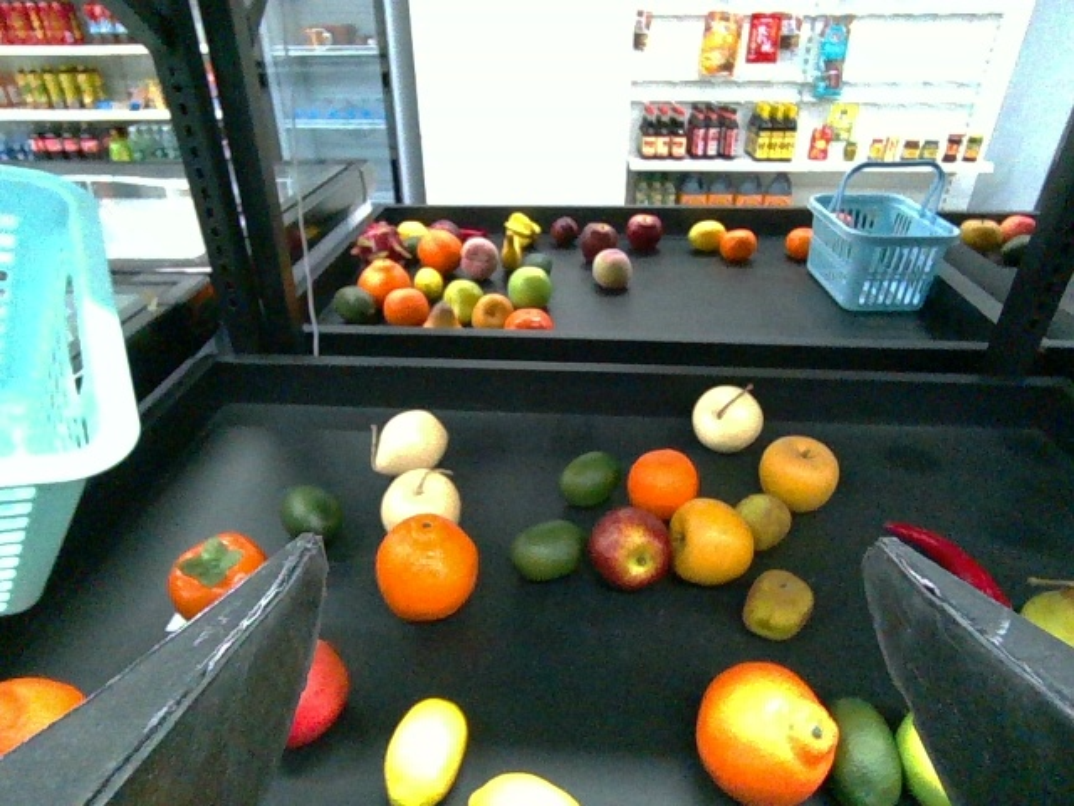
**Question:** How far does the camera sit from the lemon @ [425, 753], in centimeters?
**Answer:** 49 centimeters.

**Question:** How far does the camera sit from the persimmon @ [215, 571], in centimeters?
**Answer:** 61 centimeters.

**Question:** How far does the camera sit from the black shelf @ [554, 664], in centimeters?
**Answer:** 61 centimeters.

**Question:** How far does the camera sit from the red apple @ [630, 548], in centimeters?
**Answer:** 67 centimeters.

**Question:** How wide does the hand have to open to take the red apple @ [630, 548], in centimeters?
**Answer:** 8 centimeters.

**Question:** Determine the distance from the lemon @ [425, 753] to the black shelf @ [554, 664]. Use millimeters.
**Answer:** 156 millimeters.

